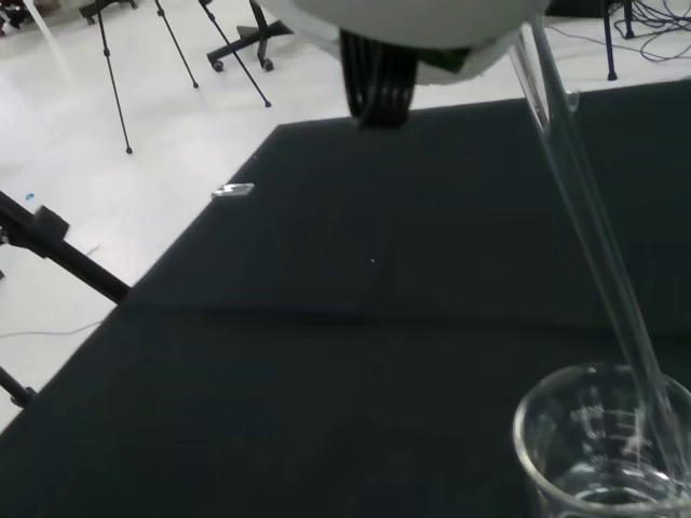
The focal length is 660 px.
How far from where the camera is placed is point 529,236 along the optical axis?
504 millimetres

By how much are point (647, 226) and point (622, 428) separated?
9.38 inches

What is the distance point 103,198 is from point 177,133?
1.637 feet

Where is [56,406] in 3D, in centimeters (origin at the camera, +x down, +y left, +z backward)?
(11.0, 21.9, -49.9)

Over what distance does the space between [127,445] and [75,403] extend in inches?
3.07

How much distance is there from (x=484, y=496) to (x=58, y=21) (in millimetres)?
6547

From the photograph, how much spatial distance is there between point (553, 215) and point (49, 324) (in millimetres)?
1844

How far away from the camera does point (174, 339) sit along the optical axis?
52.5 centimetres

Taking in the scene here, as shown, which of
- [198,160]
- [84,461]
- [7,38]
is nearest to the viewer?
[84,461]

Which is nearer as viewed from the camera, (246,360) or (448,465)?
(448,465)

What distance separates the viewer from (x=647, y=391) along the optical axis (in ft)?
0.860

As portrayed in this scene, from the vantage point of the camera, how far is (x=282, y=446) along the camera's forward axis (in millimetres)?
407

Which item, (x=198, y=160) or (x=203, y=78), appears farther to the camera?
(x=203, y=78)

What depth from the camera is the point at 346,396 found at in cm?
42.5

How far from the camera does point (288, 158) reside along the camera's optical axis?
0.734 meters

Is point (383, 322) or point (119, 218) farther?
point (119, 218)

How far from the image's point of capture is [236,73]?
11.126 ft

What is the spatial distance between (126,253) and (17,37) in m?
4.594

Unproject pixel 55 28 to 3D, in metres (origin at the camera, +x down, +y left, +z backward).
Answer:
(-1.961, 2.473, -5.623)

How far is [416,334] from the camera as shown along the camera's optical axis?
453 millimetres

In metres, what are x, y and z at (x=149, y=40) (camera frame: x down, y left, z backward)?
(-1.465, 1.323, -4.424)

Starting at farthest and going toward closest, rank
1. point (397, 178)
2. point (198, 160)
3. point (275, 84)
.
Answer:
point (275, 84) > point (198, 160) > point (397, 178)

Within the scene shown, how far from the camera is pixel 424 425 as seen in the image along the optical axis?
0.390 m
